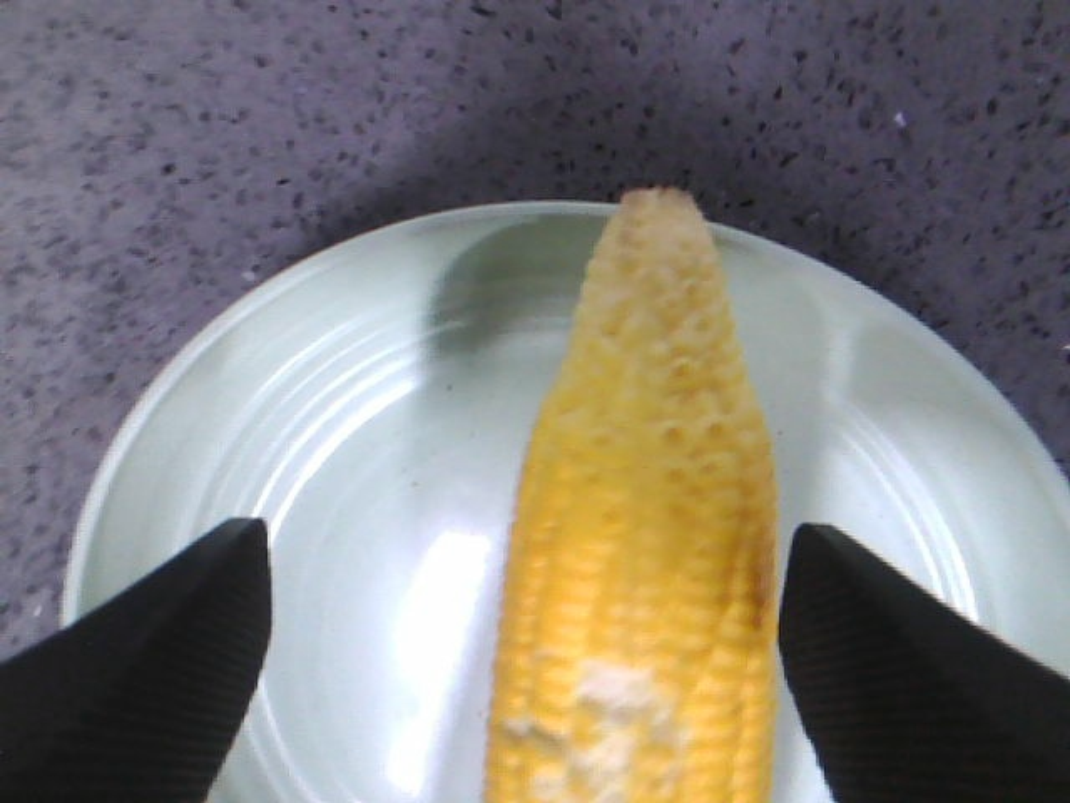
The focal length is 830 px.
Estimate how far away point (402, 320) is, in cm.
15.2
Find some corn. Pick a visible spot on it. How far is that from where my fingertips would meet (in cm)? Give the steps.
Where the fingertips would meet: at (533, 580), depth ~ 12.0 cm
Corn: at (632, 661), depth ~ 9.8 cm
Ahead = object depth - fingertip depth = 9.8 - 12.0 = -2.2 cm
Right of the fingertips ~ 1.2 cm
Down from the fingertips ~ 0.4 cm
Total distance = sqrt(ahead**2 + right**2 + down**2) = sqrt((-2.2)**2 + 1.2**2 + 0.4**2) = 2.5 cm
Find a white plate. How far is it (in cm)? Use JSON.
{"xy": [355, 405], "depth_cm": 16.2}
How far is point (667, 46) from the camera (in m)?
0.149
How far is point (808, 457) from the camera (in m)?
0.151
